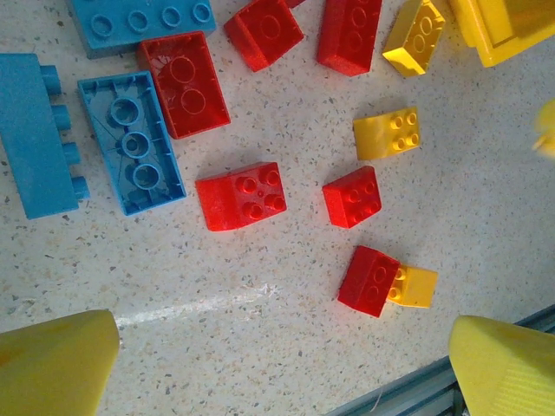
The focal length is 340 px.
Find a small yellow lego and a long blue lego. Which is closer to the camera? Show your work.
Small yellow lego: at (415, 287), depth ≈ 27.3 cm
Long blue lego: at (39, 133), depth ≈ 13.4 cm
Depths: 13.4 < 27.3
Closer: long blue lego
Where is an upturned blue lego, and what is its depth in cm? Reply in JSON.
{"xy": [131, 143], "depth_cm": 16.6}
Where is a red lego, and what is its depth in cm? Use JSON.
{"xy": [372, 277], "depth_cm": 25.9}
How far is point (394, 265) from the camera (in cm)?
26.9
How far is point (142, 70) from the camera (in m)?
0.172
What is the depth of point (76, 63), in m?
0.163
